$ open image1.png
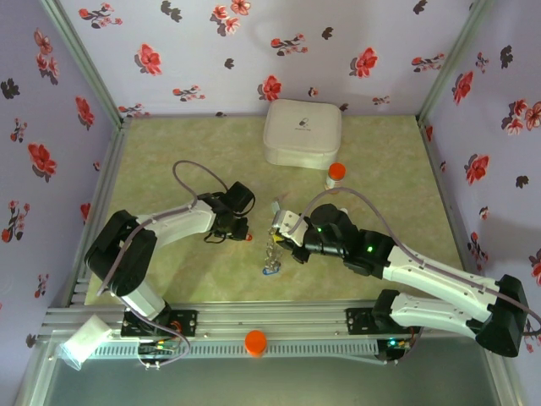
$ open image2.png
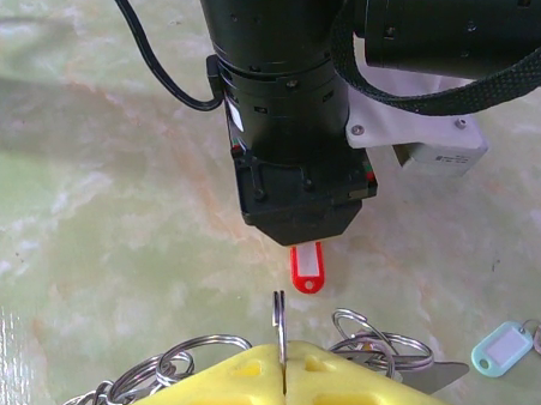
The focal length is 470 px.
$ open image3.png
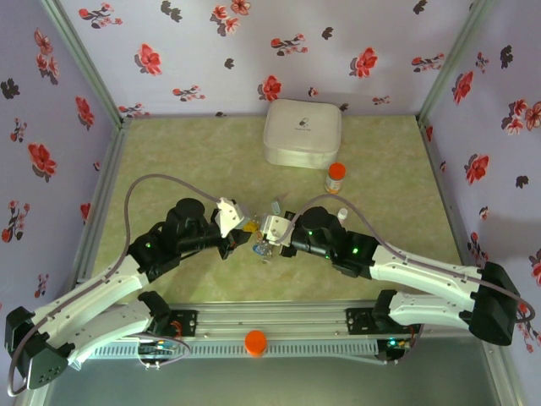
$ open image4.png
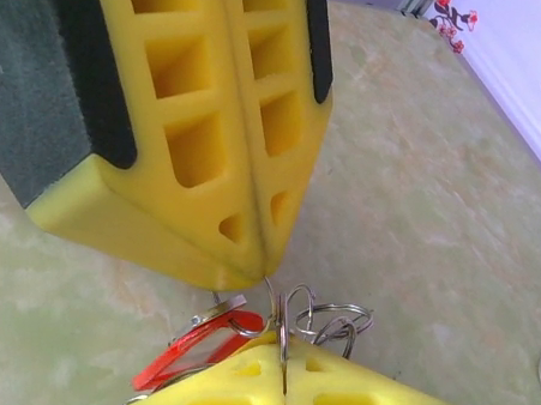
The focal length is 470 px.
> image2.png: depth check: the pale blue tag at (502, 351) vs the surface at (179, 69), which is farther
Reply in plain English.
The surface at (179, 69), I'd say.
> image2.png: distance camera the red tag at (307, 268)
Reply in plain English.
Looks like 12.0 inches.
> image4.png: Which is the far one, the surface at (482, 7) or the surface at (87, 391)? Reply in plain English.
The surface at (482, 7) is further.
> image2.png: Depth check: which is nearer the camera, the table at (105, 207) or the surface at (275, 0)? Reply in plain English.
The surface at (275, 0), by the look of it.
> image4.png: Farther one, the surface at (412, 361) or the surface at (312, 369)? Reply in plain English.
The surface at (412, 361) is further.
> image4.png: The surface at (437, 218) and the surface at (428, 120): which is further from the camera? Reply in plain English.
The farther one is the surface at (428, 120).
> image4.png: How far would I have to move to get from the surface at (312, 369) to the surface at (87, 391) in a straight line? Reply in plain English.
Roughly 9.0 inches in a straight line.
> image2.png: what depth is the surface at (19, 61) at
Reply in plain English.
About 15.3 inches from the camera.
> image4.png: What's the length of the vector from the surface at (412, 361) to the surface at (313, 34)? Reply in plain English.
About 13.2 inches.
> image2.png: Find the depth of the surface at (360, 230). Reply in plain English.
The camera is 13.6 inches from the surface at (360, 230).
